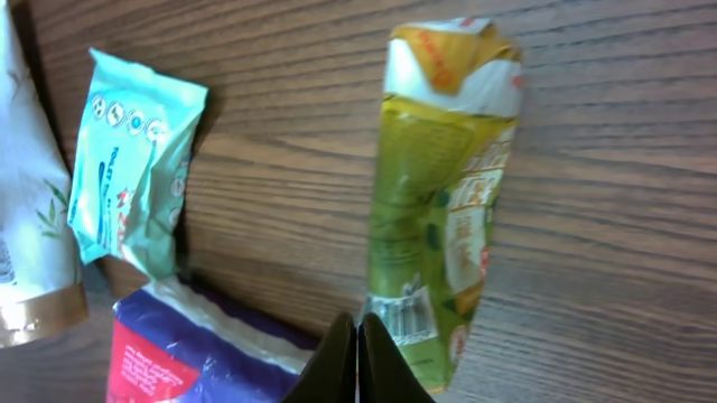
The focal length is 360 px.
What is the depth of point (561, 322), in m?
0.171
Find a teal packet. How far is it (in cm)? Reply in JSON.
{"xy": [146, 105], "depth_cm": 19.0}
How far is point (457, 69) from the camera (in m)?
0.105
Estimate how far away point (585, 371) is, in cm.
17.3
